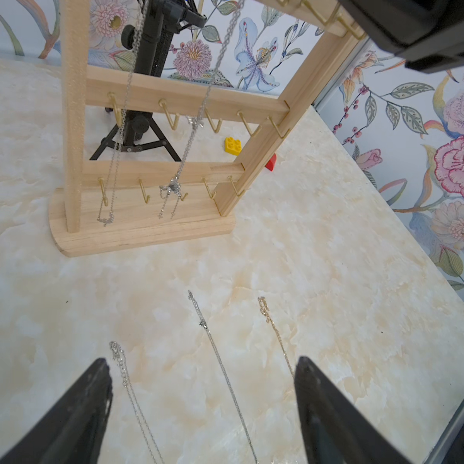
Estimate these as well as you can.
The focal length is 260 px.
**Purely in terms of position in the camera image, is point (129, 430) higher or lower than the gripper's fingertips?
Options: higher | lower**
lower

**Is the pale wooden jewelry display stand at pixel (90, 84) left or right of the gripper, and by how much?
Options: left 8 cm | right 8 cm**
left 8 cm

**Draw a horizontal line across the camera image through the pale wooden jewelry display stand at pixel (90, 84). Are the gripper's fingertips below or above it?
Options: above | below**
below

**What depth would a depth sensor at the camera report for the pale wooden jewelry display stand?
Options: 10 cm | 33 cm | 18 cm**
18 cm

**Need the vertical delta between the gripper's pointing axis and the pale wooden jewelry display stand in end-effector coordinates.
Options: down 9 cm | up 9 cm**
up 9 cm

